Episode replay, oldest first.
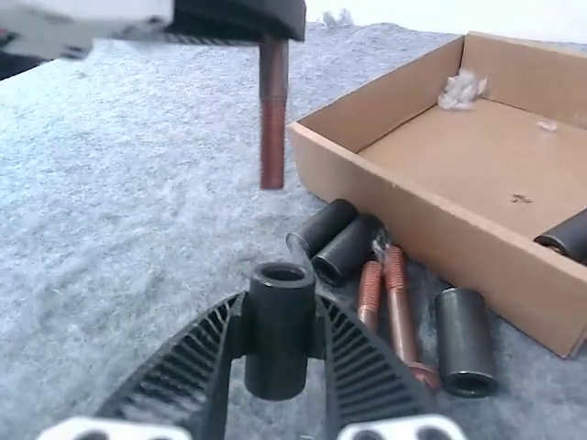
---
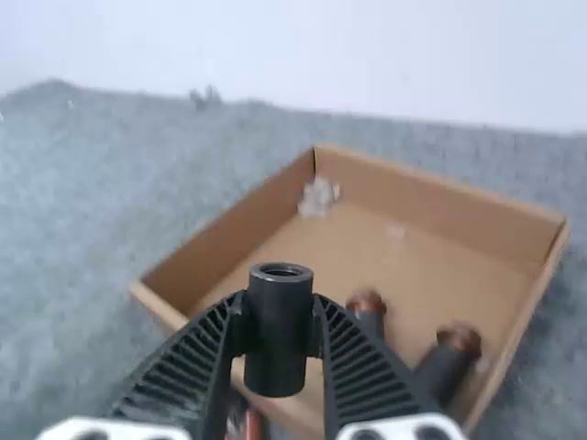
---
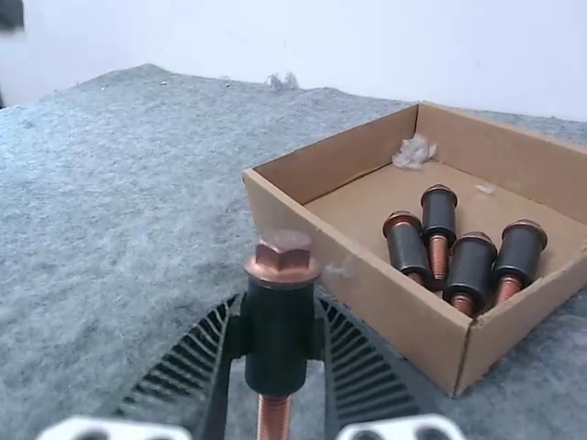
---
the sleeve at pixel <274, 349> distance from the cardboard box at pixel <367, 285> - 7 centimeters
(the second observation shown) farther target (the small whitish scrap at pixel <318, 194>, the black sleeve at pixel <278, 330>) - the small whitish scrap
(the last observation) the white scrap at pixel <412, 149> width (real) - 2 centimeters
